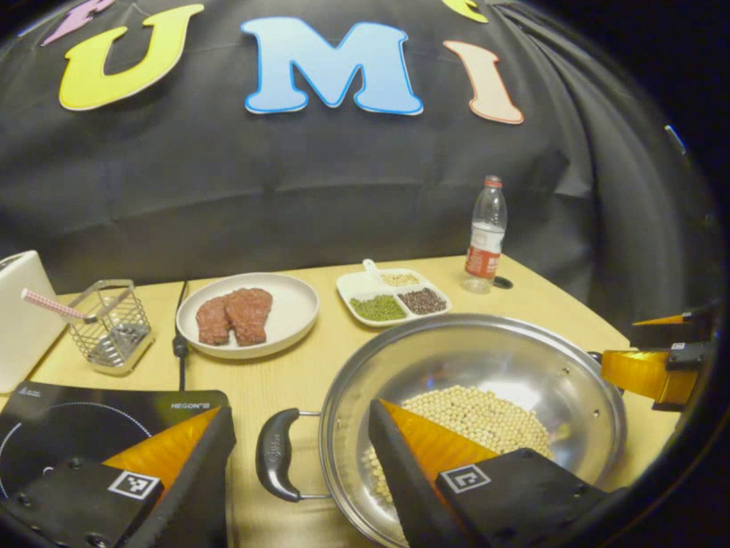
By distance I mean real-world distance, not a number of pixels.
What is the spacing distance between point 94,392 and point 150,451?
20.1cm

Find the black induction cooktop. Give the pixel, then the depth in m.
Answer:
(78,421), 0.116 m

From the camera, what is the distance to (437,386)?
0.854 feet

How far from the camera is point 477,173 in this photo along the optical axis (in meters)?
0.598

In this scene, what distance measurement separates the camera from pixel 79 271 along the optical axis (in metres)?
0.374

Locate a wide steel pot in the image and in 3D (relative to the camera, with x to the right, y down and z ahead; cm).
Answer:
(523, 355), at (18.1, 9.4, 26.8)

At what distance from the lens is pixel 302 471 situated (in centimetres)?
17.8

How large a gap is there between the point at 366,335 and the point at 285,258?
271mm

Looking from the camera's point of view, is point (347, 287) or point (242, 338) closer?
point (242, 338)

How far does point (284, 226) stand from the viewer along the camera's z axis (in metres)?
0.516

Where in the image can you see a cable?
[179,339]

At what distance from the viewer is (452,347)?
0.280 m

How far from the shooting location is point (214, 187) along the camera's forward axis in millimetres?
437

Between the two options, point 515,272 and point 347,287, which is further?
point 515,272

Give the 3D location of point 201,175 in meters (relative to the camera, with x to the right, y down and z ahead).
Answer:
(-0.277, -0.206, 0.418)

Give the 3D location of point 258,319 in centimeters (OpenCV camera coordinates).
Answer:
(-14.5, 7.1, 36.6)

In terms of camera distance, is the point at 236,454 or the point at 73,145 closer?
the point at 236,454

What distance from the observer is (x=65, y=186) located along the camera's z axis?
0.292 meters

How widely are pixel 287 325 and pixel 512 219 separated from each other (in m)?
0.634

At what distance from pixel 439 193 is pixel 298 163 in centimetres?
30.6

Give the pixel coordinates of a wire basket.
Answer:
(109,323)
